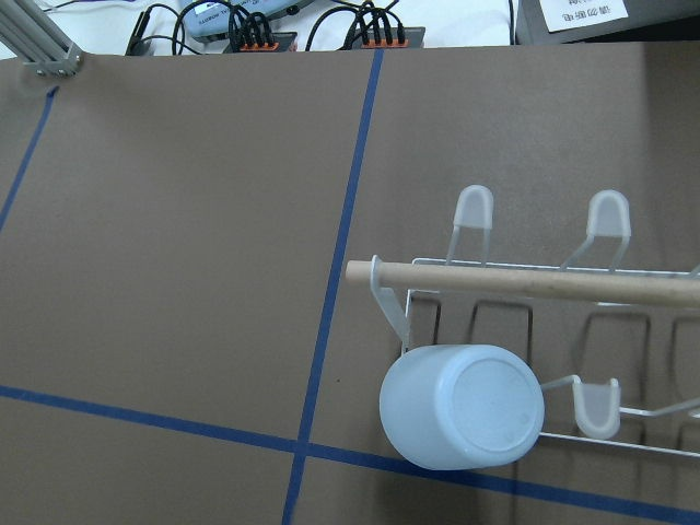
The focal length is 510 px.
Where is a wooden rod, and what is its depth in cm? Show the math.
Position in the image: (679, 292)
Edge pixels: (538, 297), (540, 270)
Apparent size = sqrt((540 - 538)^2 + (297 - 270)^2) = 27 px
Actual size: about 1.3 cm
Distance = focal length * actual size / apparent size = 510 * 1.3 / 27 = 24.6 cm
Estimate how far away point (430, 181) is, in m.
0.467
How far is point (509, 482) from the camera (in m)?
0.368
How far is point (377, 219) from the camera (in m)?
0.465
